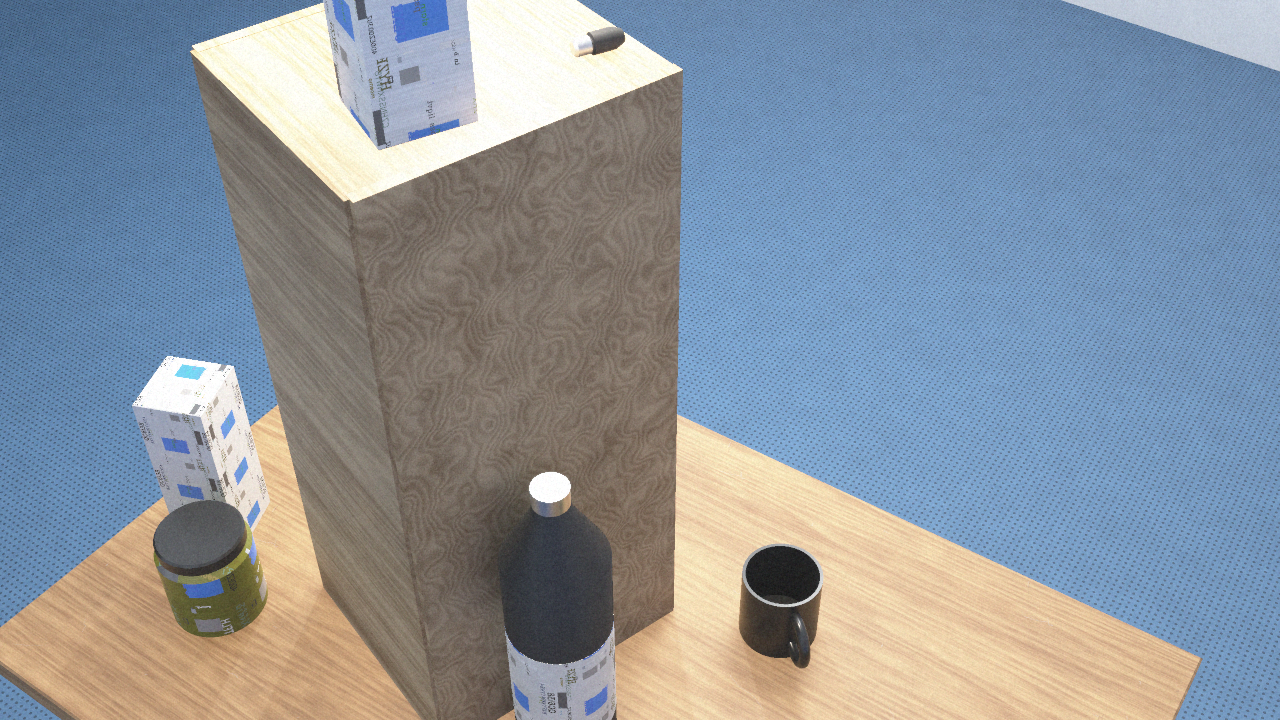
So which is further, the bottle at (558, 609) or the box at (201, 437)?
The box.
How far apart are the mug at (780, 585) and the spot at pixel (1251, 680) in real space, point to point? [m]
1.04 meters.
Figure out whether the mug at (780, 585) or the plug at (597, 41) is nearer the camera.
The plug.
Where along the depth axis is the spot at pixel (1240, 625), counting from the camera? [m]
2.08 meters.
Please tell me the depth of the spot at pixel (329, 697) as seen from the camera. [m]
1.26 meters.
